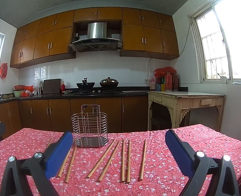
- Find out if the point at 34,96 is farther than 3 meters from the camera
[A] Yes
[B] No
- [B]
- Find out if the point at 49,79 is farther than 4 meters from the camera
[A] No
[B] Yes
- [A]
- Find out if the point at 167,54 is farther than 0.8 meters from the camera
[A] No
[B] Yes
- [B]
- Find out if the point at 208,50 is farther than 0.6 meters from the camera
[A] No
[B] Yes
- [B]
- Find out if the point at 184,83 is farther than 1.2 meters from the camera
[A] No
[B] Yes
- [B]
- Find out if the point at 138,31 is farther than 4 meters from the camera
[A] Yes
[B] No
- [B]
